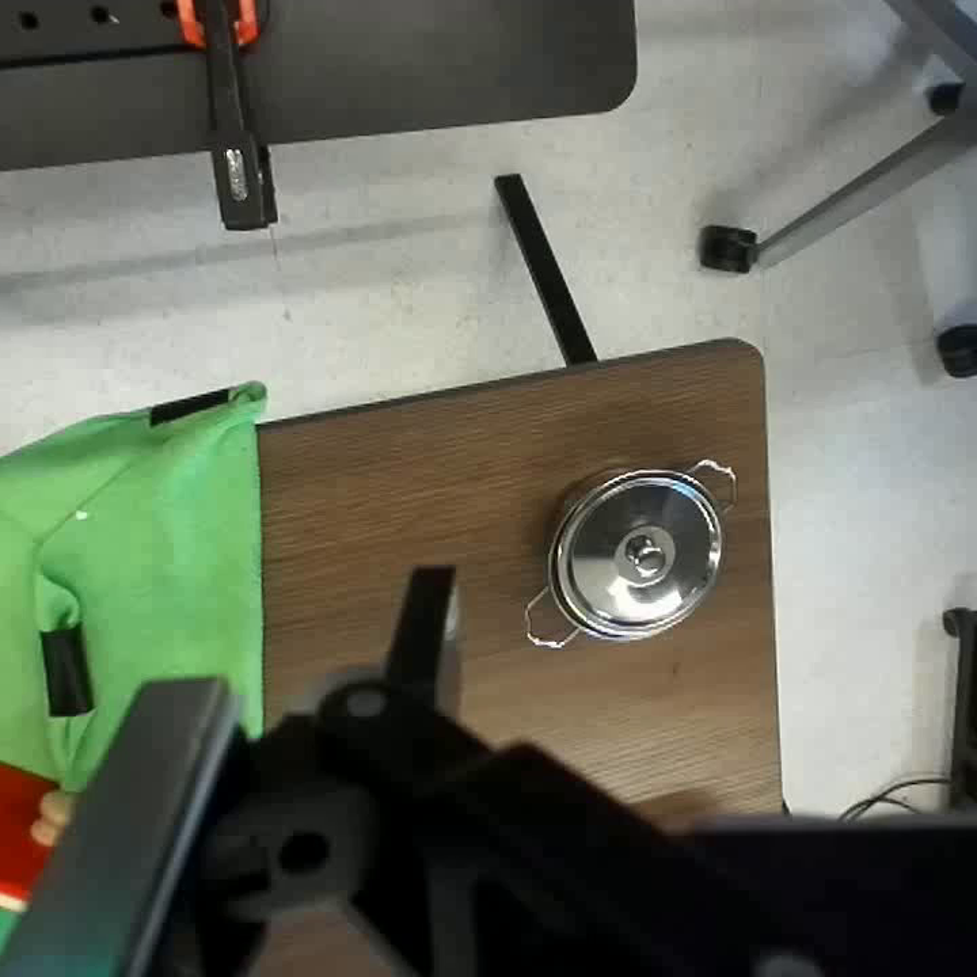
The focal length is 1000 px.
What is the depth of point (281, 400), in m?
1.138
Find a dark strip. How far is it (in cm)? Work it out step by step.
Location: (60, 642)
Edge pixels: (62, 630), (72, 715)
Size in pixels = √((72 − 62)² + (715 − 630)²) = 86 px
Actual size ≈ 4.5 cm
Distance = focal length × actual size ÷ size in pixels = 1000 × 4.5 ÷ 86 = 52.3 cm
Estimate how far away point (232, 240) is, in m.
1.075
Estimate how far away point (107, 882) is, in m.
0.082
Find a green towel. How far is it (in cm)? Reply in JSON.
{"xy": [97, 533], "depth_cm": 48.8}
